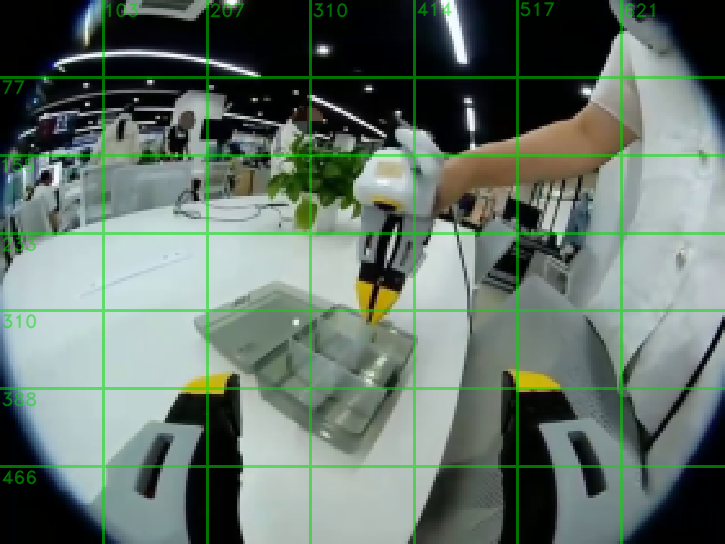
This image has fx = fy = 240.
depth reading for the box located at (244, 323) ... 26.4 cm
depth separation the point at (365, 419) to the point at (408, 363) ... 9.5 cm
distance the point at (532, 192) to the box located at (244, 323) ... 556.0 cm
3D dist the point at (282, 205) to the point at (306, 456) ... 103.5 cm
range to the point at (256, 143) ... 443.5 cm
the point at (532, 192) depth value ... 403.4 cm
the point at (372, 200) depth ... 20.4 cm
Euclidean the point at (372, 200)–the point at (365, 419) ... 21.2 cm
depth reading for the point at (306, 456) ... 15.7 cm
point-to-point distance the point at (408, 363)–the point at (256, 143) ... 572.8 cm
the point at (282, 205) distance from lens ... 102.0 cm
